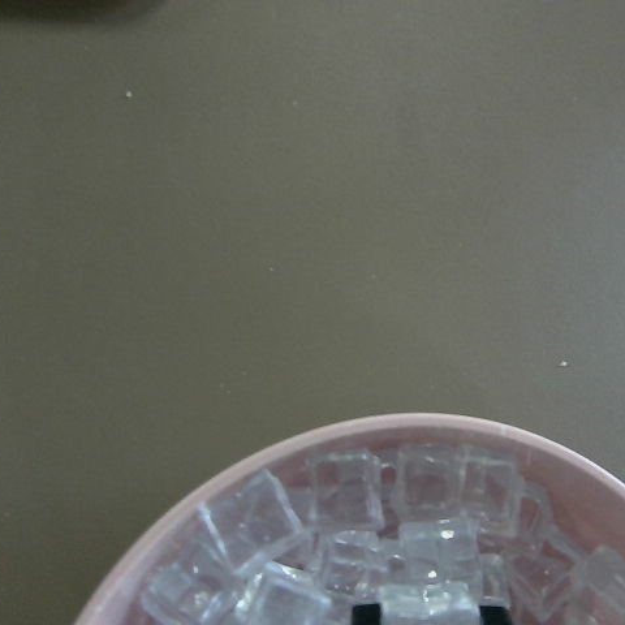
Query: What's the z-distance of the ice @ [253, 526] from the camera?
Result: The camera is 181 mm from the ice @ [253, 526].
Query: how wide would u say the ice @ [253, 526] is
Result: About 24 mm, judging by the image.
